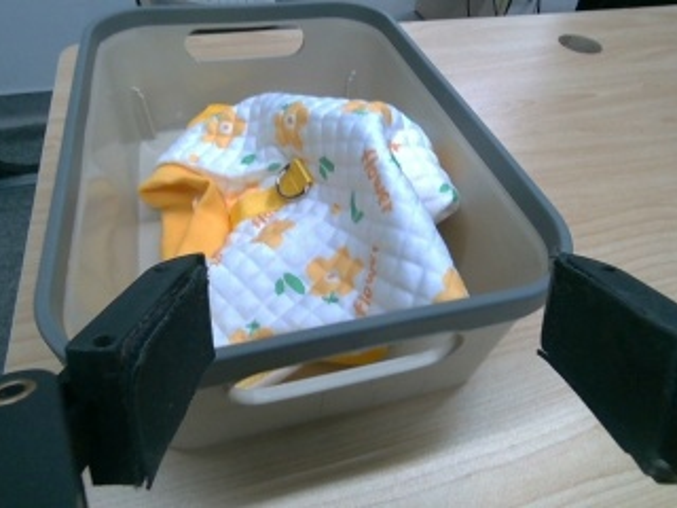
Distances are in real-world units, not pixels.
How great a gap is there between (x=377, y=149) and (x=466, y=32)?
1.329 ft

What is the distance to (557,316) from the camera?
3.69 inches

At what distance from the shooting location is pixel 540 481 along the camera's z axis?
204 mm

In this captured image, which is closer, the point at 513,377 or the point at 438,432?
the point at 438,432

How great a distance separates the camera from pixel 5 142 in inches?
48.64

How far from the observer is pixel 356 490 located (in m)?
0.197

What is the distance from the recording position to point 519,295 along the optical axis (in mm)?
158

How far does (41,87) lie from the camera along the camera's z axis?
1.281 meters

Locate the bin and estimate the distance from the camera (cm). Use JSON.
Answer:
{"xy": [504, 191], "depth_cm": 21.4}

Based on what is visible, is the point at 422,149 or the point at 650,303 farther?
the point at 422,149

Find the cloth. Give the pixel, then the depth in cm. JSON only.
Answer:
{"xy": [326, 231], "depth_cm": 22.9}

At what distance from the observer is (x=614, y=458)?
0.214 m

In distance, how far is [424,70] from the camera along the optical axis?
0.272 m

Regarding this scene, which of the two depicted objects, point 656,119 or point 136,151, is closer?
point 136,151

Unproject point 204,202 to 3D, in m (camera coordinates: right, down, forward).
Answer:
(-0.075, -0.029, 0.255)

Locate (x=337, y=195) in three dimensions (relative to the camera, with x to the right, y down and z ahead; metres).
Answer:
(-0.001, -0.029, 0.228)

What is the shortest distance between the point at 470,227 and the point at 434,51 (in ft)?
1.043

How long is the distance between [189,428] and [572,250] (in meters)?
0.165

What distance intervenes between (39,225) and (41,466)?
0.282m
